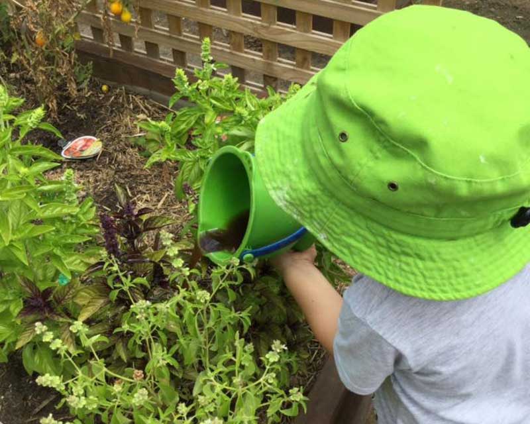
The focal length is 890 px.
Comparing the blue bucket handle and the point at (396, 118), the smaller distance from the camera belongs to the point at (396, 118).
A straight line from the point at (454, 80) to the blue bucket handle at (273, 246) would be 37 centimeters long.
Looking through the camera, the point at (383, 34) is about 92 centimeters away.
The point at (454, 80) has a depth from the camera of 89 centimeters.
In this image, the depth of the point at (375, 303) is roughly 102 centimeters.
